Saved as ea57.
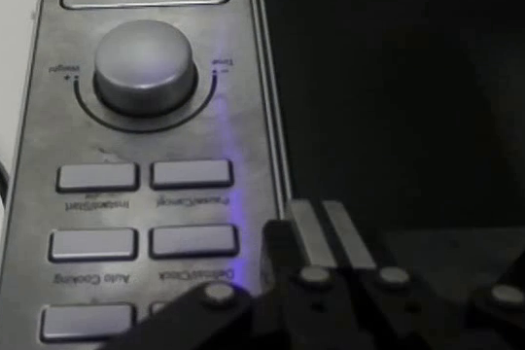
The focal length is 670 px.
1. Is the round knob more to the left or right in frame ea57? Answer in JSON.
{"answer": "left"}
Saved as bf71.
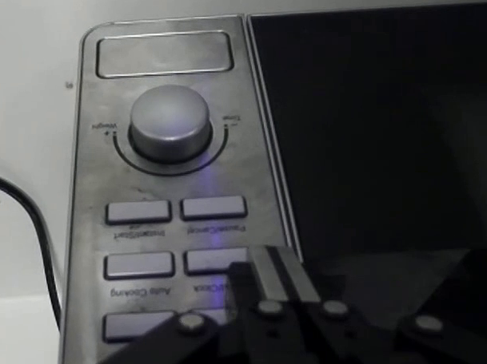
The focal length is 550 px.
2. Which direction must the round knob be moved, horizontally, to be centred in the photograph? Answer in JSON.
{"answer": "right"}
